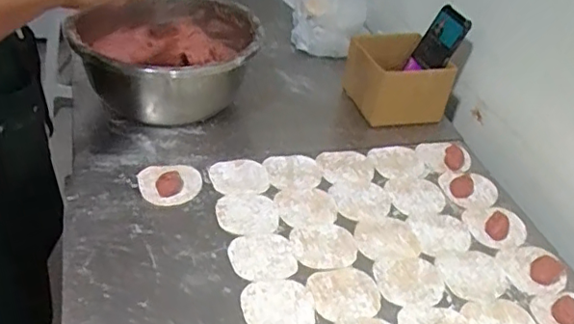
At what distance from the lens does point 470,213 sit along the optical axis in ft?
2.567

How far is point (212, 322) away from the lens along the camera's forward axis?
60.8 centimetres

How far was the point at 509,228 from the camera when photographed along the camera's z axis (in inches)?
29.83

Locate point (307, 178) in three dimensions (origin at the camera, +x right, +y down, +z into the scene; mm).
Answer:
(29, 23, 798)

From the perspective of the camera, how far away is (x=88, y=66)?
82.8 centimetres

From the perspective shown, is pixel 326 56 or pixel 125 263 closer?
pixel 125 263

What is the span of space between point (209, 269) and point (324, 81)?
47.0cm

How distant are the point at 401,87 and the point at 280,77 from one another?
0.732 feet

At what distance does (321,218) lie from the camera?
29.43 inches

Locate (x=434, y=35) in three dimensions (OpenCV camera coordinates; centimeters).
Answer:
(23.9, -20.4, 93.5)

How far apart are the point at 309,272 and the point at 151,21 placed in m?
0.490

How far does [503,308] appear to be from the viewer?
665 mm

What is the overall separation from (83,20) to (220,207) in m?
0.373

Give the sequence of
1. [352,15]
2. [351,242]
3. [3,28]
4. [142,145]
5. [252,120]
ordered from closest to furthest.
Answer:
1. [3,28]
2. [351,242]
3. [142,145]
4. [252,120]
5. [352,15]

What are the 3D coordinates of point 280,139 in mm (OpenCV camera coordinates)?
(-9, -34, 876)

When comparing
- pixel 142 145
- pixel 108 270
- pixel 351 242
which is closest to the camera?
pixel 108 270

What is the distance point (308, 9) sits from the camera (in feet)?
3.386

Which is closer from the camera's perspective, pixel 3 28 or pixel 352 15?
pixel 3 28

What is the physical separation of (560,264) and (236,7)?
61.4 cm

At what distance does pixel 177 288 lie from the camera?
25.19 inches

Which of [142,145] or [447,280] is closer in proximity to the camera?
[447,280]

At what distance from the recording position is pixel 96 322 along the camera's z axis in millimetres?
598

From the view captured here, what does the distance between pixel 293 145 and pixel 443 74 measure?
0.255 meters
